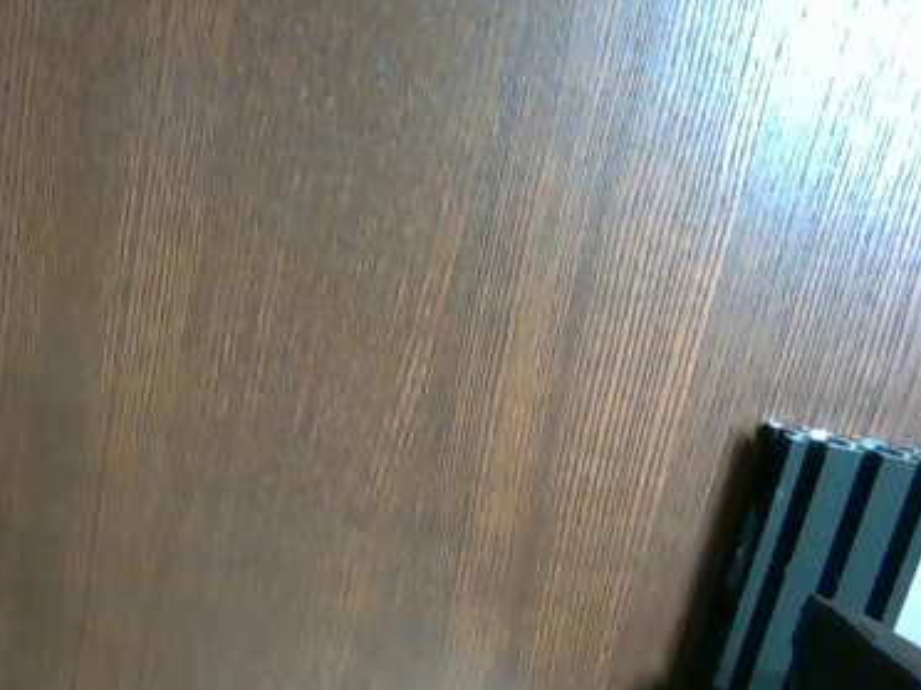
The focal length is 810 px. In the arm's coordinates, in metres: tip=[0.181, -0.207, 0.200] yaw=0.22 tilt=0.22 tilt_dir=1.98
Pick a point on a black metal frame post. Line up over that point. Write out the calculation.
Black metal frame post: at (828, 565)
Spot straight below the gripper: (377, 337)
Gap right in the image ≈ 0.169 m
Gap up in the image ≈ -0.082 m
Image right, in the arm's axes = (cos(yaw), sin(yaw)) = (cos(0.22), sin(0.22)) = (0.976, 0.218)
Image up, in the arm's axes = (-sin(yaw), cos(yaw)) = (-0.218, 0.976)
Move = gap right * image right + gap up * image up = 0.169 * (0.976, 0.218) + (-0.082) * (-0.218, 0.976) = (0.183, -0.043) m
Goal = tip + move = (0.181, -0.207) + (0.183, -0.043) = (0.364, -0.250) m
Distance to move = sqrt(0.183^2 + (-0.043)^2) = 0.188 m
Lined up to begin with (within 0.02 m)? 0.188 >= 0.02, so no
